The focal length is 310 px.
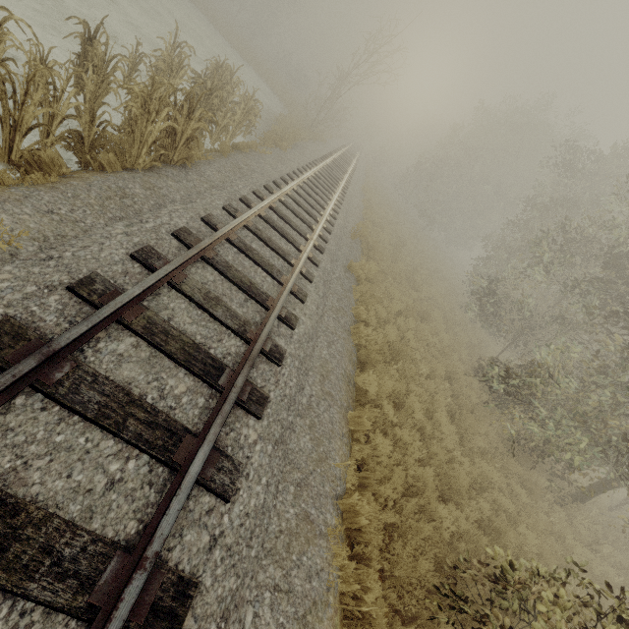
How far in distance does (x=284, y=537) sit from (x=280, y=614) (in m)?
0.59

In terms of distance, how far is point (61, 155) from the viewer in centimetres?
568

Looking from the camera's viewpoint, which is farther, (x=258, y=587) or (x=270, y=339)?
(x=270, y=339)

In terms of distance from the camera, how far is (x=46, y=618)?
1.87m

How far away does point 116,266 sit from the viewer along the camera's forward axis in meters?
3.84

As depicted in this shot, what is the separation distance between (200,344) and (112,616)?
251cm

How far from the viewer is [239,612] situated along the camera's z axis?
8.48ft

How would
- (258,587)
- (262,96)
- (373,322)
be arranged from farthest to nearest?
(262,96)
(373,322)
(258,587)

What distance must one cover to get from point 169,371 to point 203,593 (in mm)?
1956

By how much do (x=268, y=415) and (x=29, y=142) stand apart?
244 inches

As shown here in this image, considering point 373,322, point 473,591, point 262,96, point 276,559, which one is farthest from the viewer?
point 262,96

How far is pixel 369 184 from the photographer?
3038cm

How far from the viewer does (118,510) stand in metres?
2.39

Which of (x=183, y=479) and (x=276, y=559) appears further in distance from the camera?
(x=276, y=559)

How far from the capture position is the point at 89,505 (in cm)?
230

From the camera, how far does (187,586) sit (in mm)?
2336

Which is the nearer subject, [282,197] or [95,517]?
[95,517]

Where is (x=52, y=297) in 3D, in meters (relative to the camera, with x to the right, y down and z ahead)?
(-2.57, -0.17, 3.09)

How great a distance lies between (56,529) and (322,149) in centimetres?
2516

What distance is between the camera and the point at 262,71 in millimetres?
32562

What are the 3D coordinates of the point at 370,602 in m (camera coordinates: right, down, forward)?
(0.62, 3.24, 3.53)
